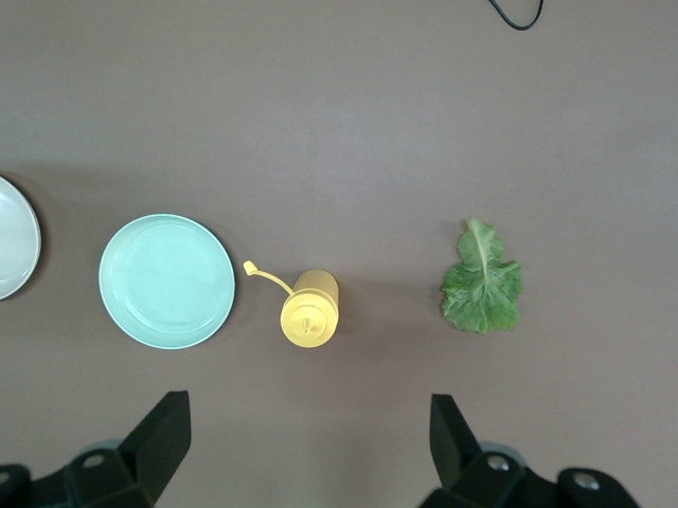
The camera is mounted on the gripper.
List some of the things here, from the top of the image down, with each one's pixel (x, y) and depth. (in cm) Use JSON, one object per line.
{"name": "white plate", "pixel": [20, 245], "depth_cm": 59.8}
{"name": "turquoise plate", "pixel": [165, 280], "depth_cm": 60.4}
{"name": "green lettuce leaf", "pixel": [481, 291], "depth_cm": 58.6}
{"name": "yellow sauce bottle", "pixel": [309, 315], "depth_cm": 44.5}

